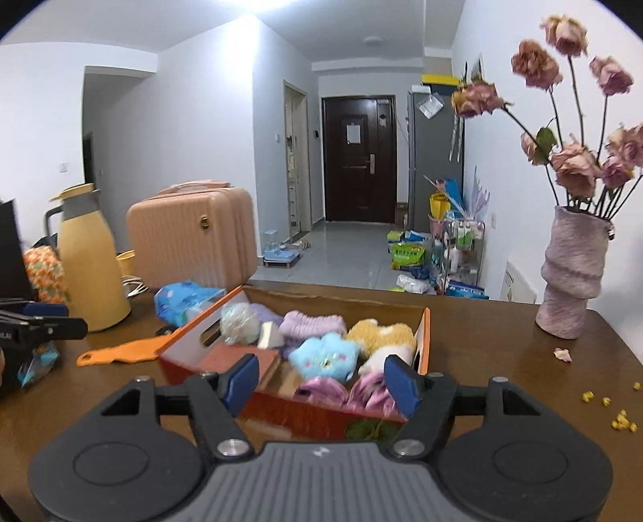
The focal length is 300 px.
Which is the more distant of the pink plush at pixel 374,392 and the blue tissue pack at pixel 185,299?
The blue tissue pack
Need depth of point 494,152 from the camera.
Approximately 59.2 in
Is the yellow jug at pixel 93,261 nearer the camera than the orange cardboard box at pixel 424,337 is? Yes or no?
No
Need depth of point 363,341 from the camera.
Approximately 16.0 in
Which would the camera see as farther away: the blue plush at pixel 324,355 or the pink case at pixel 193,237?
The pink case
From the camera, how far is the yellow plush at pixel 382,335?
Approximately 15.5 in
